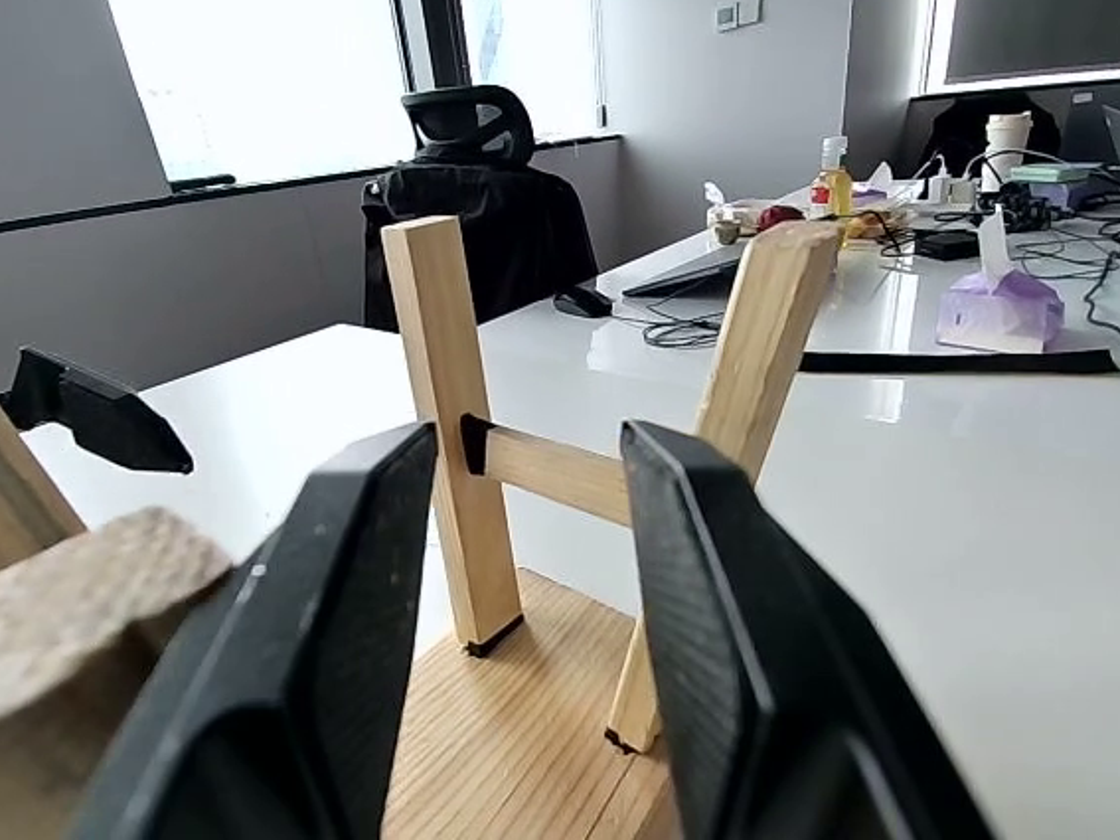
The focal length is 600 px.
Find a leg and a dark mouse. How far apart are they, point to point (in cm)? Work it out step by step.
Leg: at (421, 248), depth ≈ 26.4 cm
Dark mouse: at (579, 301), depth ≈ 93.0 cm
Offset in the image plane ≈ 13.9 cm
Depth offset = 93.0 - 26.4 = 66.6 cm
Straight-line distance = sqrt(offset in the image plane^2 + depth offset^2) = sqrt(13.9^2 + 66.6^2) = 68.0 cm
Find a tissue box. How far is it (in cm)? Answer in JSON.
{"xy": [1010, 315], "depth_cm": 63.0}
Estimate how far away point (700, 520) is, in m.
0.070
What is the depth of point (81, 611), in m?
0.065
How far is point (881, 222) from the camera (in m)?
1.162
